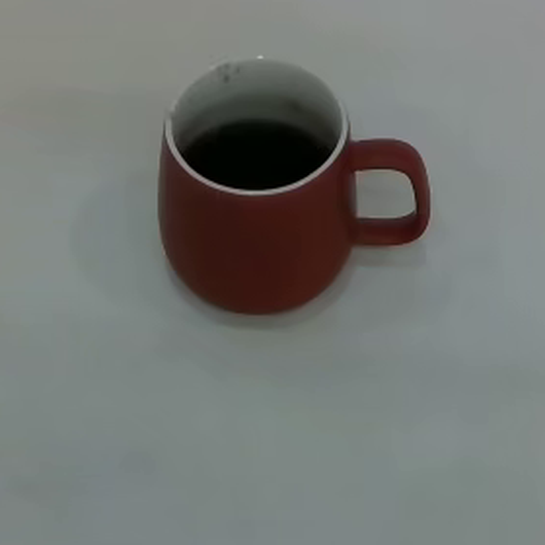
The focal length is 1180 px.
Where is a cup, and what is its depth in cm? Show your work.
Location: (254, 250)
Endpoints: (214, 68), (334, 277)
Apparent size = sqrt((334 - 214)^2 + (277 - 68)^2) = 241 px
True size: about 11.1 cm
Depth = focal length * true size / apparent size = 1180 * 11.1 / 241 = 54.3 cm
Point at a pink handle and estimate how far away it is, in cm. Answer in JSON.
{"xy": [370, 154], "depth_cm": 53.9}
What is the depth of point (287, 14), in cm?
67.6
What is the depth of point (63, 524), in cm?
52.0
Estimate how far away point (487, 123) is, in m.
0.636
